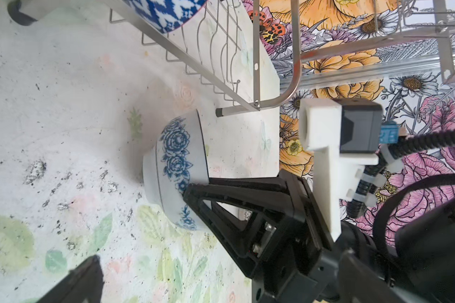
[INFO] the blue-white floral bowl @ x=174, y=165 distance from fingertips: 4 inches
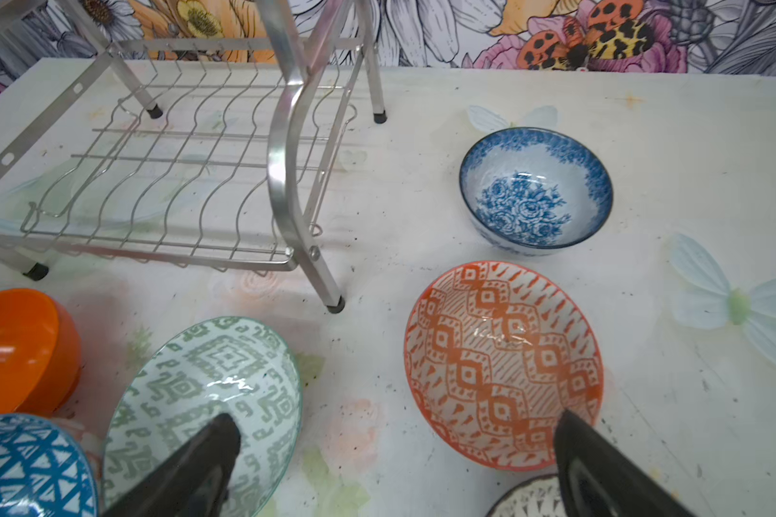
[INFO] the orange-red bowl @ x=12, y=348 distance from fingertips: 14 inches
